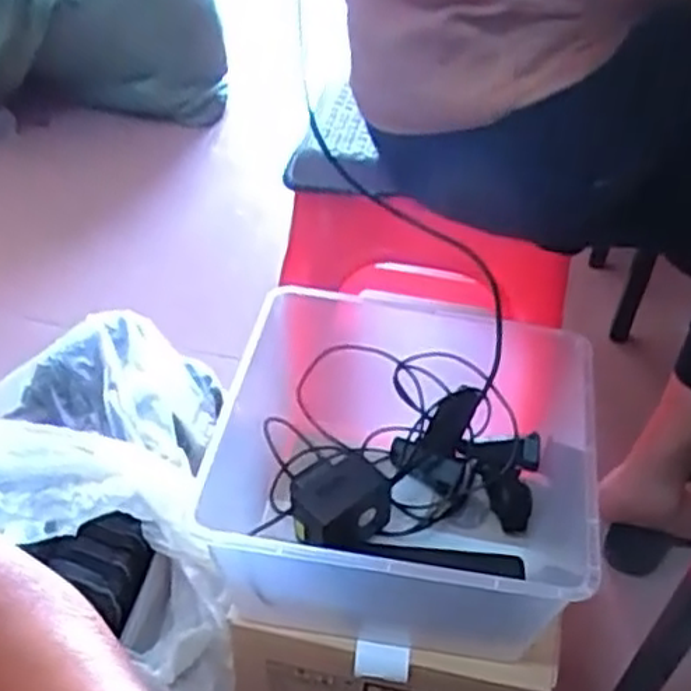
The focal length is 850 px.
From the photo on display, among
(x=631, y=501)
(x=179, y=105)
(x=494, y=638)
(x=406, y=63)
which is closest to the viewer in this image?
(x=494, y=638)

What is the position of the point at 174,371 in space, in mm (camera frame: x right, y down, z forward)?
(-185, 32, 950)

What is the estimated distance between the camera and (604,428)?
5.046 ft

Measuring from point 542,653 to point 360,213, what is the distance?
0.463 metres

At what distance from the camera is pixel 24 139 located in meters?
2.003

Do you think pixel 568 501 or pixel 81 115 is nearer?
pixel 568 501

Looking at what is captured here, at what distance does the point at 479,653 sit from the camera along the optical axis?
2.280 ft

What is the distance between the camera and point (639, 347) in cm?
144.4

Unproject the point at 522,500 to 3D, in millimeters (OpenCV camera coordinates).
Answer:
(171, 150, 804)

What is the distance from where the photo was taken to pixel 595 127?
2.431ft

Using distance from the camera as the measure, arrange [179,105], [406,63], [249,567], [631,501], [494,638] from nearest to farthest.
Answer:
1. [249,567]
2. [494,638]
3. [406,63]
4. [631,501]
5. [179,105]

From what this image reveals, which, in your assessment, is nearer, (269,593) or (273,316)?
(269,593)

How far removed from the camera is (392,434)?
823 mm

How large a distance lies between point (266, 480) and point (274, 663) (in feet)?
0.564

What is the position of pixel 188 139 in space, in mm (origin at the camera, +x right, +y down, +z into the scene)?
(-326, -422, 1922)

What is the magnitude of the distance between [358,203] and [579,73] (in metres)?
0.239

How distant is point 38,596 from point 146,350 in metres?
0.647

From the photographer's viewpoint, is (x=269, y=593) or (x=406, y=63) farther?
(x=406, y=63)

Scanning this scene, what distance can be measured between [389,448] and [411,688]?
233mm

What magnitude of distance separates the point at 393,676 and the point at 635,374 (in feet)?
3.128

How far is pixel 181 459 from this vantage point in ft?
2.756

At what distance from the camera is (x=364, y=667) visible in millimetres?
683

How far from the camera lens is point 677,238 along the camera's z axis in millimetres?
865
